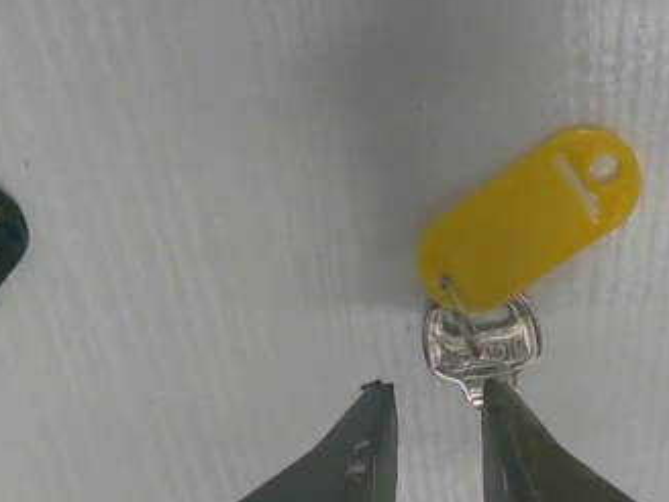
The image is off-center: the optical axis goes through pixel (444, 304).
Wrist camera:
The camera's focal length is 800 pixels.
What is the position of the yellow tag expressed in the camera frame? Axes: x right, y down, z forward. Answer in cm. -> (2.5, -2.2, 15.5)
